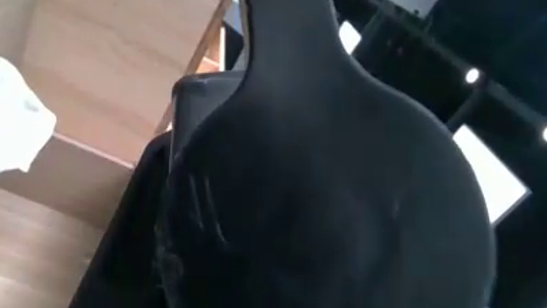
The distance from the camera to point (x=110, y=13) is 65.3 cm.
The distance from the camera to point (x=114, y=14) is 65.4 cm.
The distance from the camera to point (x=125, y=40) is 67.2 cm.
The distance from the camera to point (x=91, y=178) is 73.8 cm.
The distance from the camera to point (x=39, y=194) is 73.6 cm.
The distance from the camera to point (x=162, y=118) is 73.9 cm.
